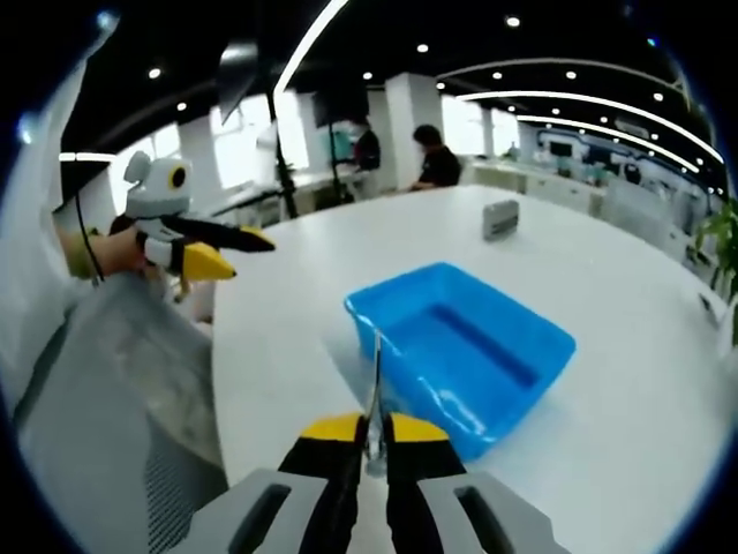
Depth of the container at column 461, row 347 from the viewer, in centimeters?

22

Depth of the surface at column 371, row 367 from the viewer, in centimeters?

22

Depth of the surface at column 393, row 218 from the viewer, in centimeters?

61

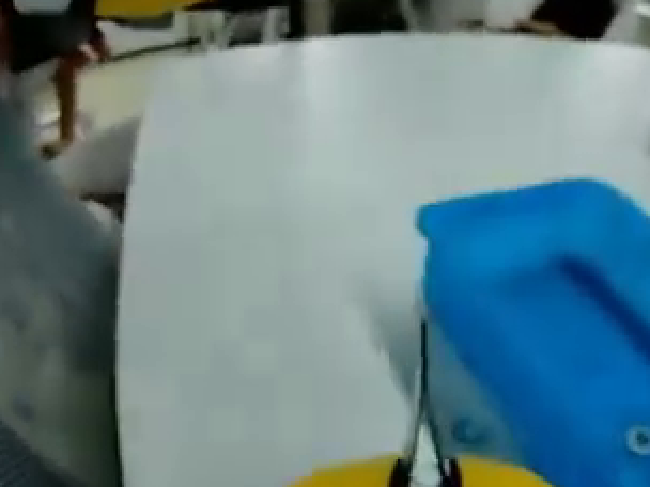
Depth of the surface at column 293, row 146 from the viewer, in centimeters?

39

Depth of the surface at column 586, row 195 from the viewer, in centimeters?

22

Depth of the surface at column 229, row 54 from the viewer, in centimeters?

68

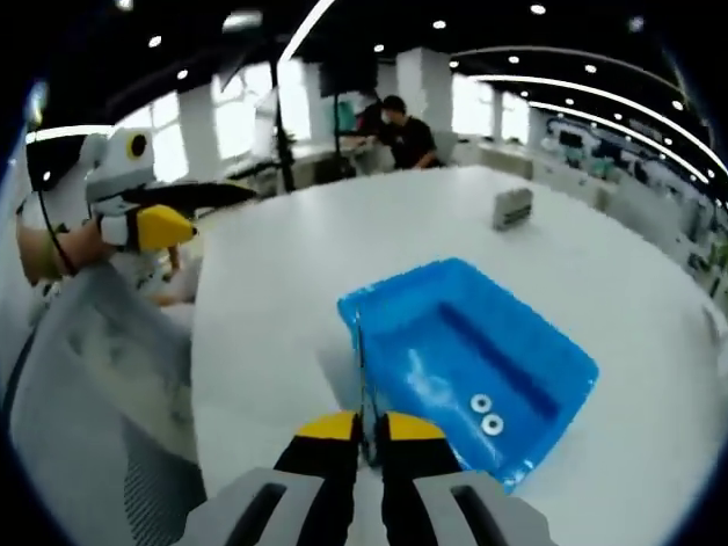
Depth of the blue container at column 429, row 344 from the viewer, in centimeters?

20

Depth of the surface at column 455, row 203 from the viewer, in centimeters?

53

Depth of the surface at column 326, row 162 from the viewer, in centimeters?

241

